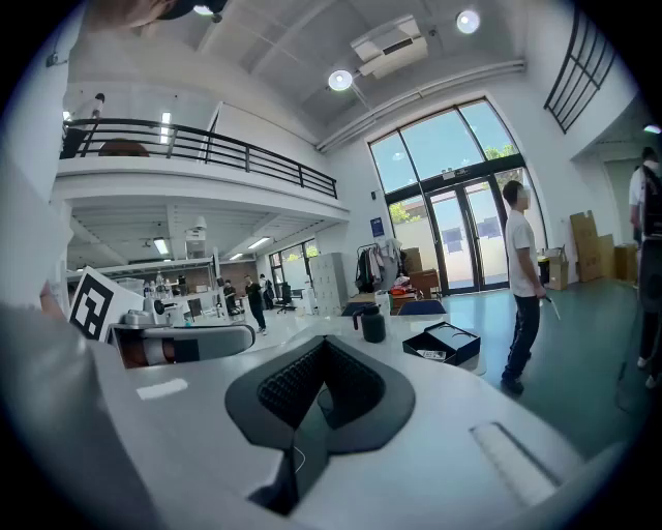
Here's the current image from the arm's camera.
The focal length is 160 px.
**Question:** What's the depth of pixel x=231, y=201 in this frame? Round it. Reply in plain English.
**Answer:** Measured from the camera, pixel x=231, y=201 is 182 cm away.

**Question:** Is pixel x=324, y=258 more distant from the camera than 800 cm? Answer yes or no.
**Answer:** no

**Question:** What depth does the camera see the remote at x=433, y=354 at? Round it. Reply in plain English.
**Answer:** The camera is separated from the remote at x=433, y=354 by 52 cm.

